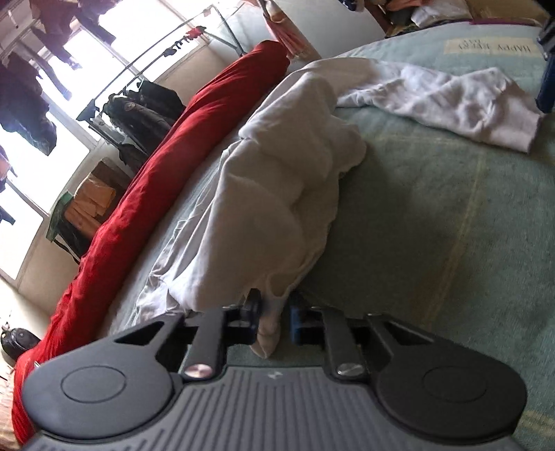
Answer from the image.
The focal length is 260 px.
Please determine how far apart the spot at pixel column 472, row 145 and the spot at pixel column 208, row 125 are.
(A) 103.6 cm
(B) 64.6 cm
B

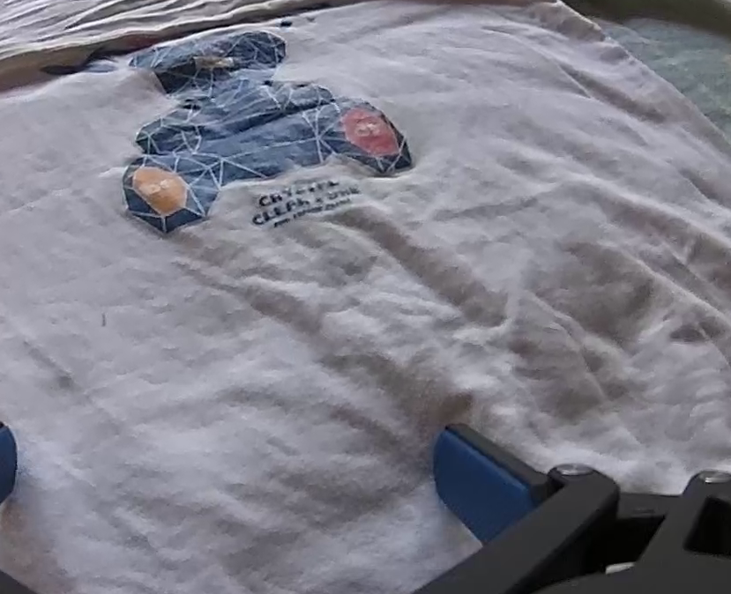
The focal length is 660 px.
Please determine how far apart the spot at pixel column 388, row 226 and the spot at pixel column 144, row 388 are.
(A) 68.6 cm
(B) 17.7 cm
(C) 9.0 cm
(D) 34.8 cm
C

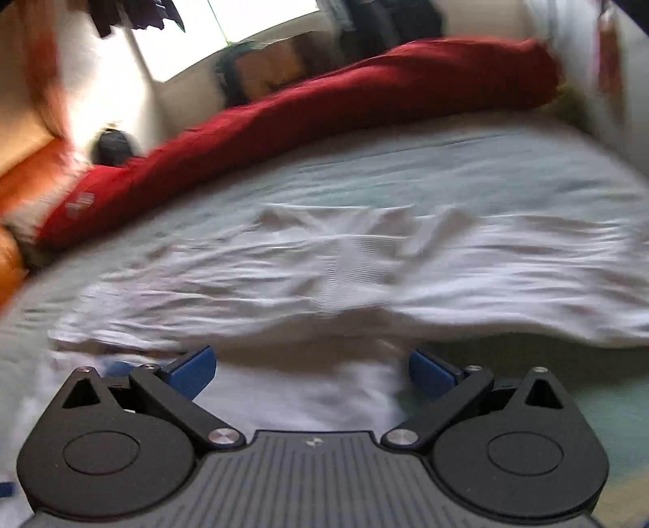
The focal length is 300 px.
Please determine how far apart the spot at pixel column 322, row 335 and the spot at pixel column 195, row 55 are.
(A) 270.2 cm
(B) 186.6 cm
A

